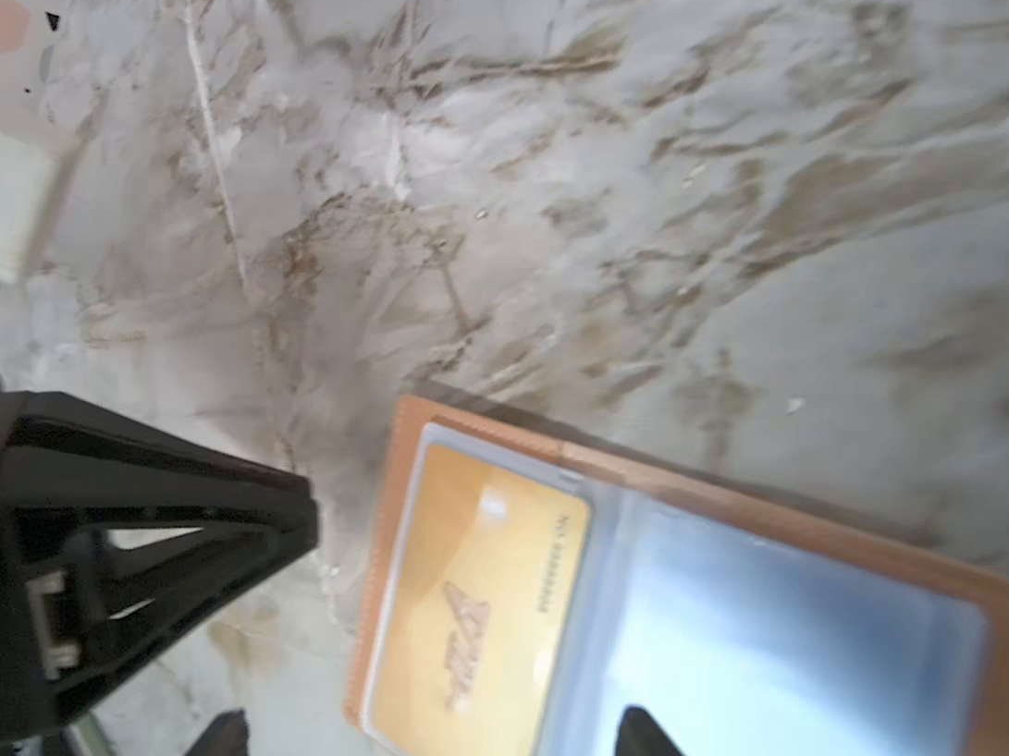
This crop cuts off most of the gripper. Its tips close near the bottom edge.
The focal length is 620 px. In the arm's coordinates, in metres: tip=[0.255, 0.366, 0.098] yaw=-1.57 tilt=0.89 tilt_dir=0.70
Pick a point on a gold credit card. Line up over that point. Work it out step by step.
Gold credit card: pixel (496, 530)
Going straight down, the gripper lands at: (626, 658)
Gap right in the picture ≈ -0.035 m
Gap up in the picture ≈ 0.028 m
Picture right, in the arm's axes = (cos(yaw), sin(yaw)) = (cos(-1.57), sin(-1.57)) = (0.001, -1.000)
Picture up, in the arm's axes = (-sin(yaw), cos(yaw)) = (1.000, 0.001)
Move = gap right × picture right + gap up × picture up = -0.035 × (0.001, -1.000) + 0.028 × (1.000, 0.001) = (0.028, 0.035) m
Goal = tip + move = (0.255, 0.366) + (0.028, 0.035) = (0.283, 0.401) m
Distance to move = √(0.028² + 0.035²) = 0.045 m
Lined up already (within 0.02 m)? 0.045 ≥ 0.02, so no
